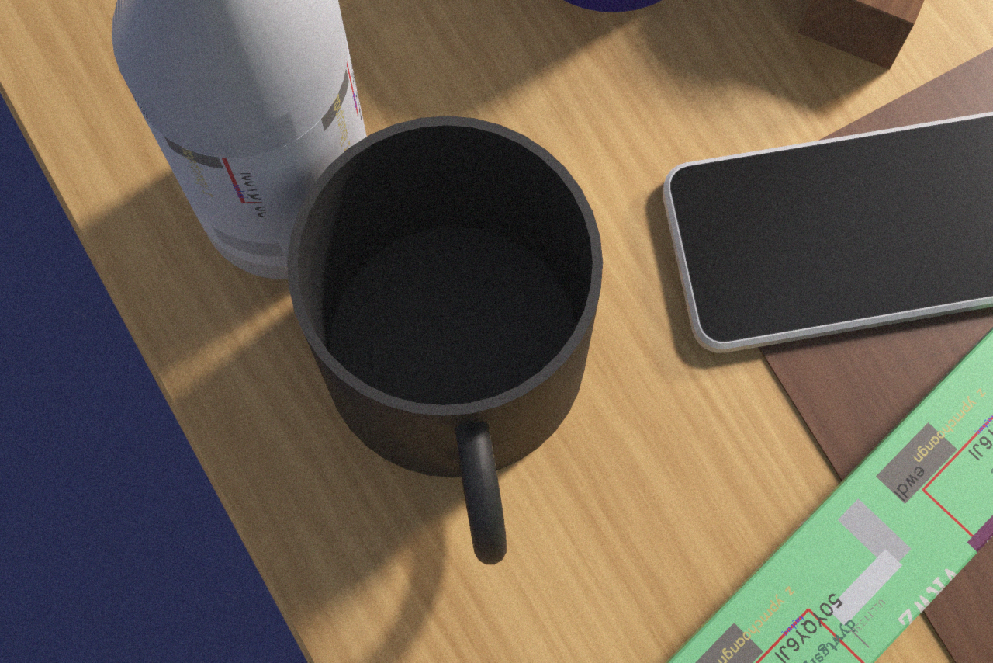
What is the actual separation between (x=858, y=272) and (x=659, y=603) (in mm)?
131

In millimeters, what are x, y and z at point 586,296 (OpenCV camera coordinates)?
(28, -11, 485)

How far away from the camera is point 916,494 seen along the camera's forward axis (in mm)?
486

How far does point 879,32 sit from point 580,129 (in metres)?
0.11

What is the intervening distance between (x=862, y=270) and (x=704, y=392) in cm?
6.8

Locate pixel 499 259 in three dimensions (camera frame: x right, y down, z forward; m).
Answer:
(0.001, -0.025, 0.545)

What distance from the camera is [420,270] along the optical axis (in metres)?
0.54

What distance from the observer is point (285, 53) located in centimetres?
41.4

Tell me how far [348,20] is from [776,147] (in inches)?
6.36

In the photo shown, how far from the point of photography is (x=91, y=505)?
1.40m

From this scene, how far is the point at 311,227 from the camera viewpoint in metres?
0.47

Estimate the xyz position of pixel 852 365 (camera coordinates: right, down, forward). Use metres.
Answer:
(0.121, 0.011, 0.536)

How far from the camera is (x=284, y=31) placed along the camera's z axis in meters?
0.41

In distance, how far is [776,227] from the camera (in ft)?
1.78

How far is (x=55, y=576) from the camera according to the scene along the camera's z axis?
4.547 feet

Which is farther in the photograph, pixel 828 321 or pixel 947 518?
pixel 828 321

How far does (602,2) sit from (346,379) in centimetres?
20.0

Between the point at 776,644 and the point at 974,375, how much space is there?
0.11m

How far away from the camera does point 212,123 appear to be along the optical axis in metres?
0.42
